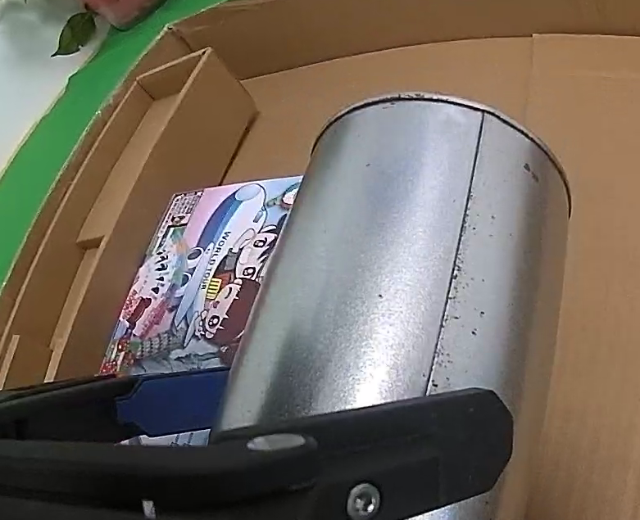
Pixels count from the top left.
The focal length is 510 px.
<question>How far off is point (61, 354) from whoever took this picture?</question>
<answer>Around 26.0 cm.</answer>
<question>I'd like the distance from the camera to point (280, 98).</question>
<answer>39.6 cm from the camera.</answer>
<question>quick check: point (592, 446) or point (201, 231) closer to cam?</question>
<answer>Pretty sure it's point (592, 446).</answer>
<question>i need the depth for point (470, 461)</question>
<answer>About 7.5 cm.</answer>
<question>point (415, 99) or point (56, 3) nearer to camera</question>
<answer>That would be point (415, 99).</answer>
<question>Roughly how far is point (592, 446) from point (415, 99) in the actual scene?</question>
<answer>14.1 cm or so.</answer>
